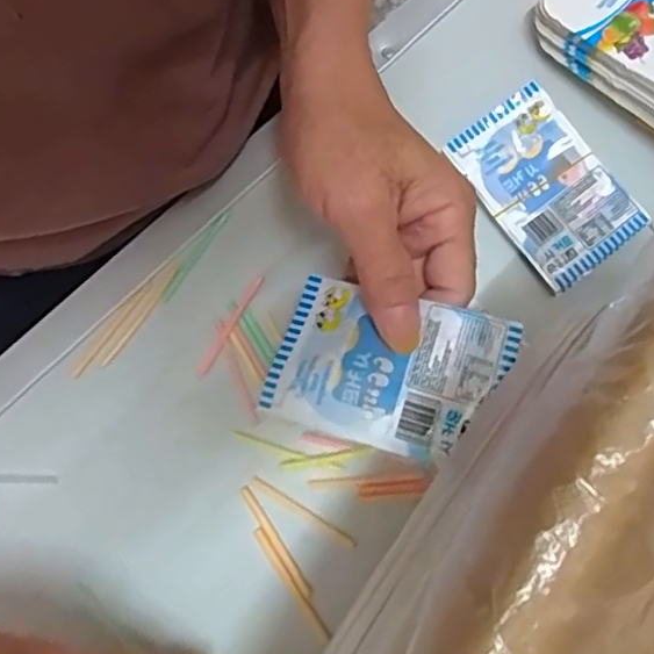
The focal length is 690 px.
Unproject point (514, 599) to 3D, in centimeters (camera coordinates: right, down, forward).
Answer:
(3.8, 5.3, 13.9)

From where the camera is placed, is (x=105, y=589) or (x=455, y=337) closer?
(x=455, y=337)

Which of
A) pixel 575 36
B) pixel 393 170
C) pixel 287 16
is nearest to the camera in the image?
pixel 393 170

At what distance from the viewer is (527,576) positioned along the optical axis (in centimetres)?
13.9

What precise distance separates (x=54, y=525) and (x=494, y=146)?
30.0cm

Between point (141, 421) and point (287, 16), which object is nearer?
point (287, 16)

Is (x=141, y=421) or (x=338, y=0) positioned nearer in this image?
(x=338, y=0)

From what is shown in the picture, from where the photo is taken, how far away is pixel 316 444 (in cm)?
37.5

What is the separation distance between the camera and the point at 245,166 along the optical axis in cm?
41.0

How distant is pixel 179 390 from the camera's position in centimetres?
39.2

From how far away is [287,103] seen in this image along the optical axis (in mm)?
298

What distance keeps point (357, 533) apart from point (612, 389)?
0.240m

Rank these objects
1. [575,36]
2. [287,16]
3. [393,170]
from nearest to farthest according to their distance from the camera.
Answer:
[393,170] < [287,16] < [575,36]

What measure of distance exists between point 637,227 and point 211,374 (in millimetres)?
244

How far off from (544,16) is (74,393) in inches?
12.98

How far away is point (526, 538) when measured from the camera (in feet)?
0.472

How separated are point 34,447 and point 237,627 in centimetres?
13.8

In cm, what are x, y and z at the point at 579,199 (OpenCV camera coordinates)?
(14.2, -7.2, 36.3)

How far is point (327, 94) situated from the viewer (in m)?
0.281

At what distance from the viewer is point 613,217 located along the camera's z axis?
35.5cm

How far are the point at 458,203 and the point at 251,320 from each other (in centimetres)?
14.5

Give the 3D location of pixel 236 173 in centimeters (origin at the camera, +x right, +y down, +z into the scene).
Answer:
(-5.1, -9.2, 41.2)

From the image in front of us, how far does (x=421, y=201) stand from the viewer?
290 millimetres
